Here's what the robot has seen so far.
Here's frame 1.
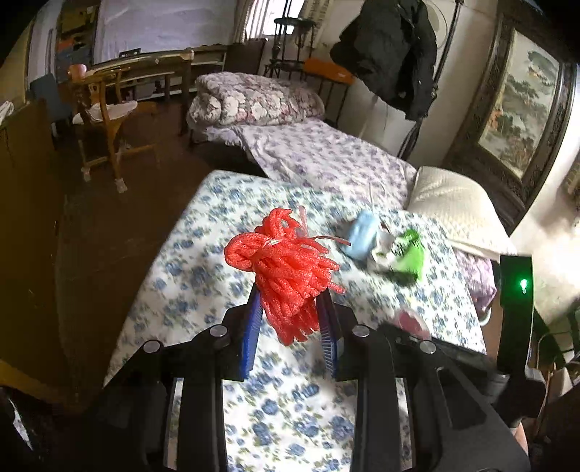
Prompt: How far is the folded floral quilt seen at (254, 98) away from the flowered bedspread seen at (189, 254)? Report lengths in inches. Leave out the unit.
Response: 42.6

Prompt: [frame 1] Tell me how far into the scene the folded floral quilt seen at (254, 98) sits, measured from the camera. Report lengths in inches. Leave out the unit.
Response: 40.7

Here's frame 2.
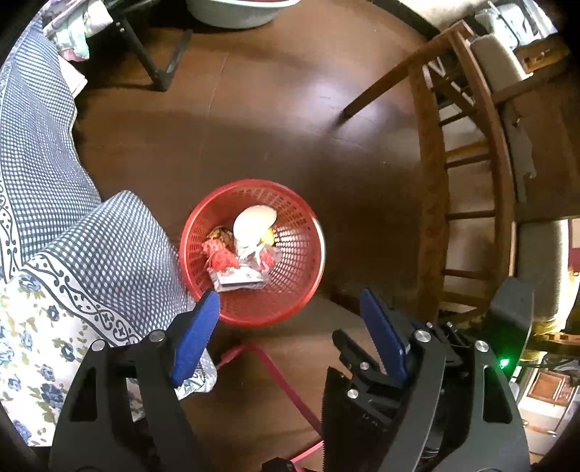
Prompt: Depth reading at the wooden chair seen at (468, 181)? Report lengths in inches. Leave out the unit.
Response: 35.4

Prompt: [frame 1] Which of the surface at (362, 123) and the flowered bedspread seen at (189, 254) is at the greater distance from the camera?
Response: surface at (362, 123)

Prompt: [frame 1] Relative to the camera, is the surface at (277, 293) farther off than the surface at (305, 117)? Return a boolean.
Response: false

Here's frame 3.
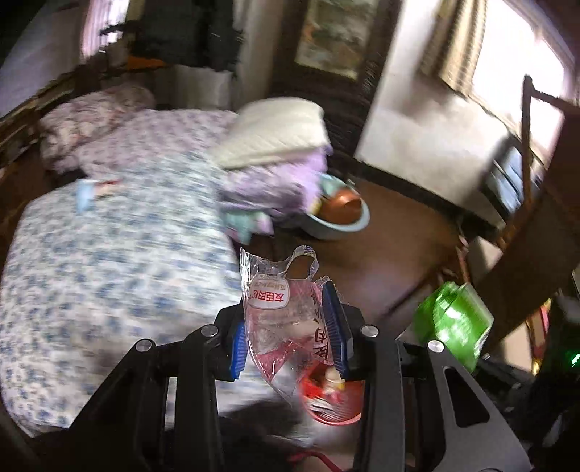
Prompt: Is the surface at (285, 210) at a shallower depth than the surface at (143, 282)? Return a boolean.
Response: false

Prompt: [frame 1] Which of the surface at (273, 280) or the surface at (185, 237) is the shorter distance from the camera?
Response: surface at (273, 280)

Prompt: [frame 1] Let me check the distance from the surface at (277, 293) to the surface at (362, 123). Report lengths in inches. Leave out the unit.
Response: 63.2

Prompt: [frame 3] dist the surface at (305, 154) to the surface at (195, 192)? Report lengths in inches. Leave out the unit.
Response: 13.1

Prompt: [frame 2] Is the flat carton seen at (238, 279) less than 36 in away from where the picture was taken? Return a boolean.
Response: true

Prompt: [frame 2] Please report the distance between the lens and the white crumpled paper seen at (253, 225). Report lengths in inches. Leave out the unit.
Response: 14.0

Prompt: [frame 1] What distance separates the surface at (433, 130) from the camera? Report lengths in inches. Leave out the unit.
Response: 42.2

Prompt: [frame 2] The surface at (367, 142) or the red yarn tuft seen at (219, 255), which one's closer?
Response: red yarn tuft seen at (219, 255)

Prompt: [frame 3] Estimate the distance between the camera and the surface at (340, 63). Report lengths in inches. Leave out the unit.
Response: 35.6

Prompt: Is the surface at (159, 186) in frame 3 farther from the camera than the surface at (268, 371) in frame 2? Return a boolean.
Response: false

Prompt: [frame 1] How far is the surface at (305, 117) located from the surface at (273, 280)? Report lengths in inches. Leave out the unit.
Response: 56.0

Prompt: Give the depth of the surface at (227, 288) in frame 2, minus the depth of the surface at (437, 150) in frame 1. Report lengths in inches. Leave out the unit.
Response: -29.3

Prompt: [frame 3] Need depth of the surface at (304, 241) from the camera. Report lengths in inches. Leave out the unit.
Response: 40.4

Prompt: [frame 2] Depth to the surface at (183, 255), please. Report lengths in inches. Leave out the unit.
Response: 10.6

